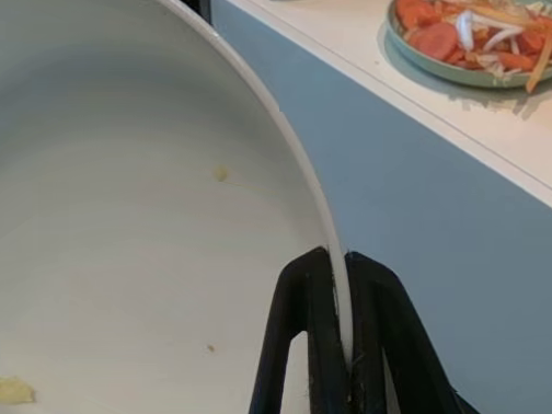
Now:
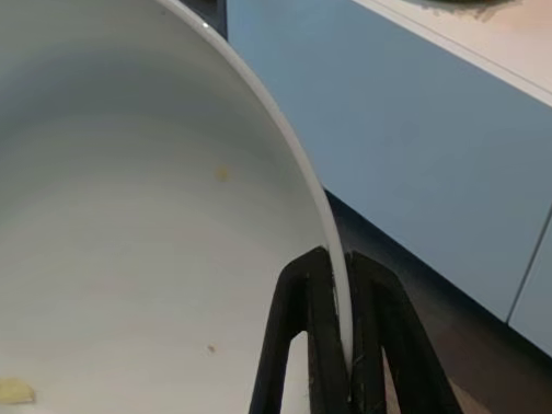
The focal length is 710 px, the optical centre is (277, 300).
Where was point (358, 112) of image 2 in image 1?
[368, 209]
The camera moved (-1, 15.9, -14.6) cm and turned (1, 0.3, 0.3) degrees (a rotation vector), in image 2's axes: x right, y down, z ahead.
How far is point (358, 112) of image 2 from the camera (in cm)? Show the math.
Match in image 1: (368, 209)
Lens distortion: small
Without the rotation = (368, 209) rotated by (-1, -0.3, -0.3) degrees = (364, 221)
Disparity in y = 221 - 112 = 109 px
Pixels from centre = 221 - 300 = -79 px
Depth = (focal length * move down - pixels from centre * move ahead) / disparity = (710 * 15.9 - (-79) * (-14.6)) / 109 = (11289 - 1153.4) / 109 = 10135.6 / 109 = 93.0 cm
